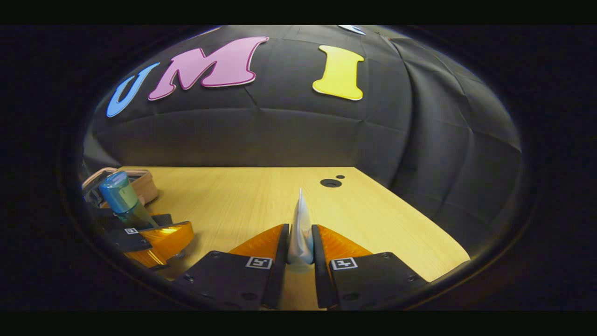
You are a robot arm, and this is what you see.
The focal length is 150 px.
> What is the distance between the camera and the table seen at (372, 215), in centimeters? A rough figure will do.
26 cm.
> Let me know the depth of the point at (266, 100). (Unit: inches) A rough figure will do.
15 in.
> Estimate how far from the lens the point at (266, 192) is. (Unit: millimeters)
327 mm.
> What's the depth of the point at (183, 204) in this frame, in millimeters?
227 mm.
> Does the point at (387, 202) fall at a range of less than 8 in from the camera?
Nope.
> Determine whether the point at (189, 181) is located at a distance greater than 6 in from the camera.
Yep.
